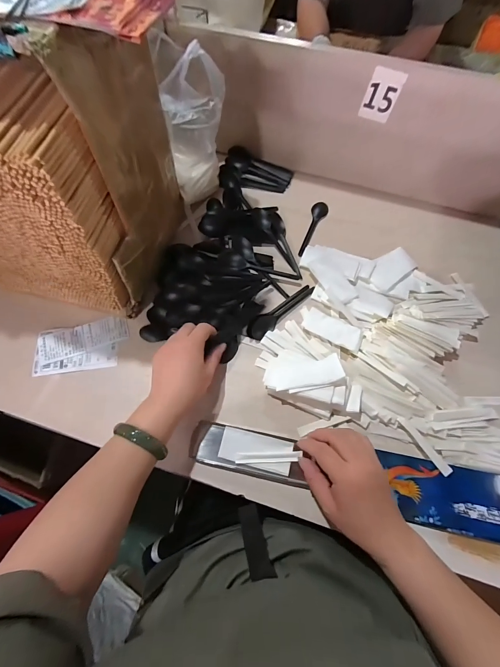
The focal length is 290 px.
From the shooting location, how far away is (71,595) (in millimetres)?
248

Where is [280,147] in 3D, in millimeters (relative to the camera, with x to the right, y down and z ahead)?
(61, -371, 587)

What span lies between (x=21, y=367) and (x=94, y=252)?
0.815ft

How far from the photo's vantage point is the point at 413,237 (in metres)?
0.562

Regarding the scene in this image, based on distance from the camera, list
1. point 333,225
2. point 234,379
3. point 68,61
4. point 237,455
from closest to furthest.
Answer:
point 68,61
point 237,455
point 234,379
point 333,225

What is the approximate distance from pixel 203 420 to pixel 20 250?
333mm

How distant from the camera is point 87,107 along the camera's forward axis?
28.3 cm

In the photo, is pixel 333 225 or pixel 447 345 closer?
pixel 447 345

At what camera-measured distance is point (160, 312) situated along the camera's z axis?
474mm

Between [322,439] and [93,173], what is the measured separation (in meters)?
0.403

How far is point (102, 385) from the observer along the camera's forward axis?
0.449m

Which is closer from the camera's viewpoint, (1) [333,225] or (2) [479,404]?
(2) [479,404]

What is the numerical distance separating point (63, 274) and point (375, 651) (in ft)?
1.644

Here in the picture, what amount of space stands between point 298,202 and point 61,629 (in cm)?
66.0

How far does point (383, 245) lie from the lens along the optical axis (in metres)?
0.542

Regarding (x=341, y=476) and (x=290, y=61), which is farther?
(x=290, y=61)

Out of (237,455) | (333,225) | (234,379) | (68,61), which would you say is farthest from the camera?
(333,225)

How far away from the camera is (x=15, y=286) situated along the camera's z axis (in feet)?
1.541

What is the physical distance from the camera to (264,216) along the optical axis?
1.785 feet

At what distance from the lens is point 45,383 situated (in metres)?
0.443

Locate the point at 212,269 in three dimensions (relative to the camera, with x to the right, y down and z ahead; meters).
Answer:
(-0.064, -0.111, 0.506)

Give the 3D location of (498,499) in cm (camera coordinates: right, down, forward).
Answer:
(32.1, 21.5, 38.0)

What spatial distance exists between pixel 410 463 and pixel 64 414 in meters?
0.496
